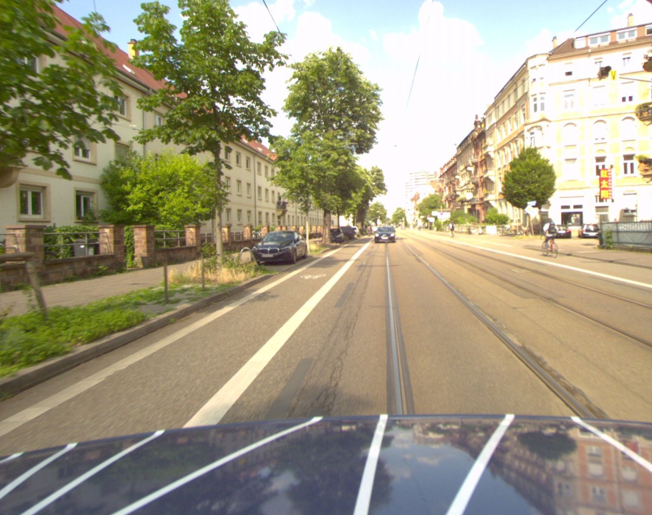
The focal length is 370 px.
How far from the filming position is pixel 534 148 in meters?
32.9

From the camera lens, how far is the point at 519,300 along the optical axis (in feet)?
25.2

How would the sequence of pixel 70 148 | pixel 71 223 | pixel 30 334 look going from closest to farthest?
pixel 70 148, pixel 30 334, pixel 71 223

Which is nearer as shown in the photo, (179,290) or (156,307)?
(156,307)

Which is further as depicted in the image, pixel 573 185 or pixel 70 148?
pixel 573 185

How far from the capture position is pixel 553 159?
36735 mm

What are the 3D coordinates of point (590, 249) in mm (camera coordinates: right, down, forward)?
(14915, -367, 18830)

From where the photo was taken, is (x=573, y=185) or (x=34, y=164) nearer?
(x=34, y=164)

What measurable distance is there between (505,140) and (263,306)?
167 ft

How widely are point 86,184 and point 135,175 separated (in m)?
2.14

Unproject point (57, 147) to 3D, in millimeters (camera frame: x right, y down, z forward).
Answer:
(-3547, -1516, 5619)

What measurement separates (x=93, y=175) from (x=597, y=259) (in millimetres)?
24550

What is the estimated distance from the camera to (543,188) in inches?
1270

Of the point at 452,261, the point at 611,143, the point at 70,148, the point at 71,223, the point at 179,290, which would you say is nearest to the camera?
the point at 70,148

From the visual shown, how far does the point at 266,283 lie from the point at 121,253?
5.18 meters

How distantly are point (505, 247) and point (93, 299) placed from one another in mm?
23461

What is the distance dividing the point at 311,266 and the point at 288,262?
1.10 meters

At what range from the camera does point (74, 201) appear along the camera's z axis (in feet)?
65.2

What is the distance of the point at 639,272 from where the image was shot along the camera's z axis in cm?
1089

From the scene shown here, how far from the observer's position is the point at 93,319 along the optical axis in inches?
309

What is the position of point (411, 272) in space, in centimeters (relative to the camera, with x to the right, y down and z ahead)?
(323, 53, 1339)

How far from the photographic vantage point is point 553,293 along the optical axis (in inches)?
318

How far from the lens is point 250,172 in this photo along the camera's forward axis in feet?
140
